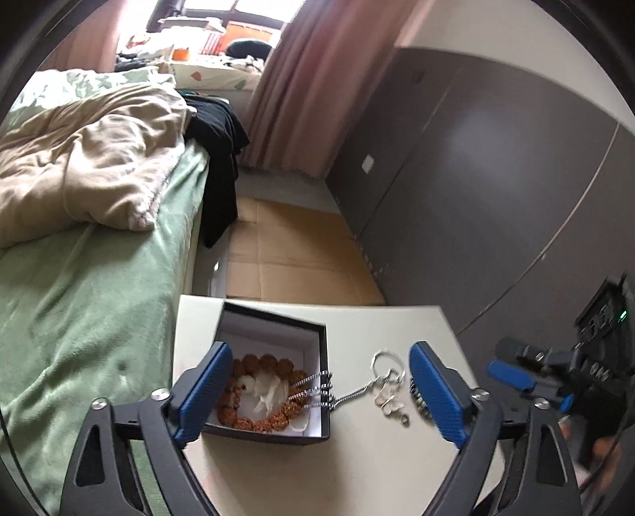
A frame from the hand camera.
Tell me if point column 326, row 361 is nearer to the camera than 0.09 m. no
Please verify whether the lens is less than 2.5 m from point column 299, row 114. yes
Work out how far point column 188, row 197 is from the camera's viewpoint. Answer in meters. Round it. 0.41
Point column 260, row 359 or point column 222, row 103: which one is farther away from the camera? point column 222, row 103
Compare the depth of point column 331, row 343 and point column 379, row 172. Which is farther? point column 379, row 172
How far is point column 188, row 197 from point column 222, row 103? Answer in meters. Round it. 0.80
